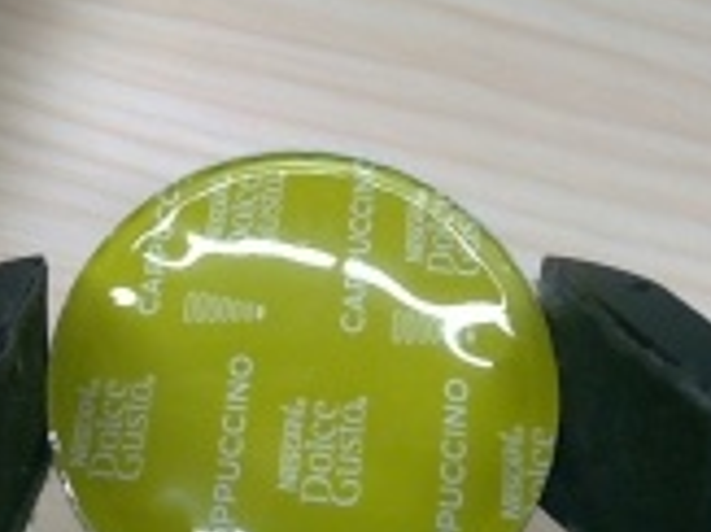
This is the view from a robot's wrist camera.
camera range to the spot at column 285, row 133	7.7 inches
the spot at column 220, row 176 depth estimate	3.7 inches
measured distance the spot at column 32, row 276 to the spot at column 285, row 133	4.4 inches
